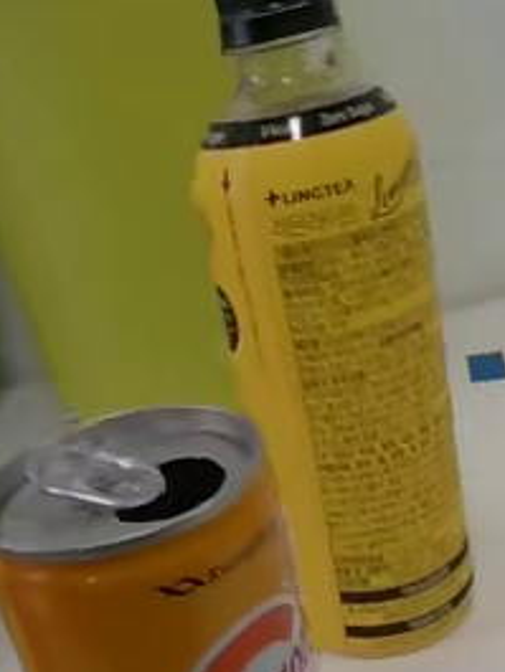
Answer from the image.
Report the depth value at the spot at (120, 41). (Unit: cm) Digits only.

40.0

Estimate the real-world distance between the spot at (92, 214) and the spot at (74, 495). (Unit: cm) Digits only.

28.0

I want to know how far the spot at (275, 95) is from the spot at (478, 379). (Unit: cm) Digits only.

27.5

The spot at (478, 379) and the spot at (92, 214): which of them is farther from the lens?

spot at (478, 379)

